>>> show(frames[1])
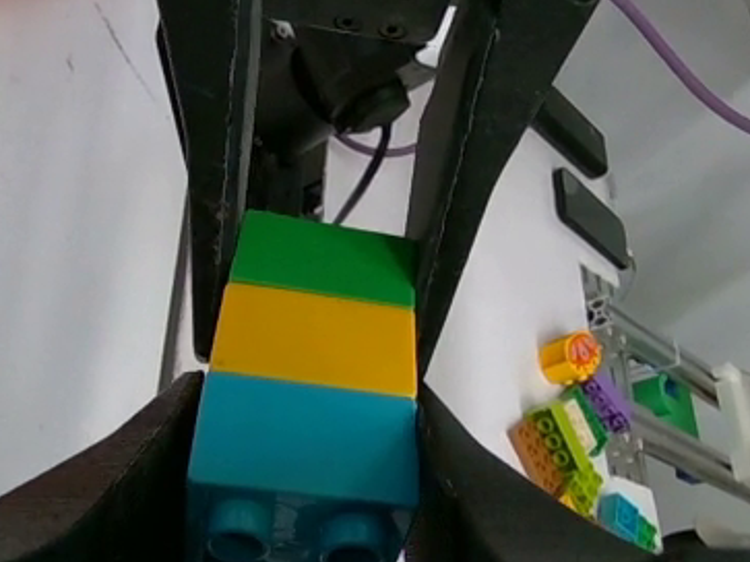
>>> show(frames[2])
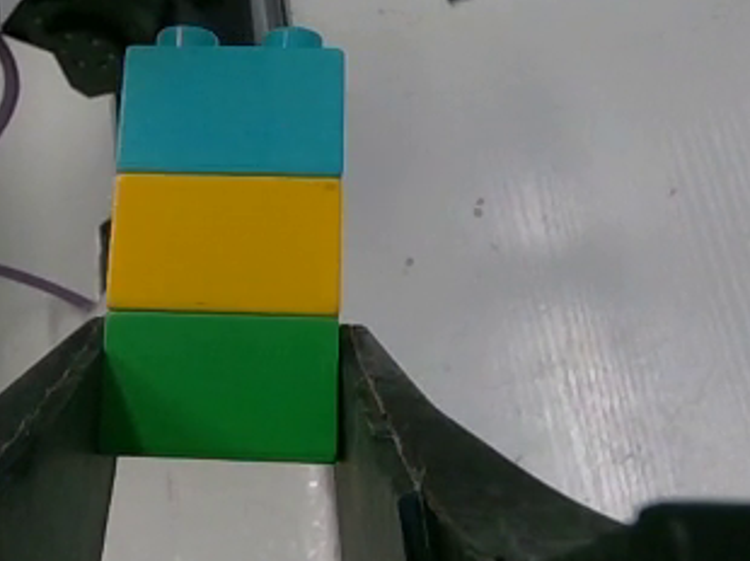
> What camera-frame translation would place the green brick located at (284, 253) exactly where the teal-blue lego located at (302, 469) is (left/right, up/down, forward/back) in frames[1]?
right: 0.4 centimetres, down: 3.0 centimetres, back: 2.9 centimetres
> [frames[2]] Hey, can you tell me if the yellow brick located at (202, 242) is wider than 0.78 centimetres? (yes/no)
yes
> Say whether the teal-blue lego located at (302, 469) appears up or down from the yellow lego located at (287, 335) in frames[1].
down
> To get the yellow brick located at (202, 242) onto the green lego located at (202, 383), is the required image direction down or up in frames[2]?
down
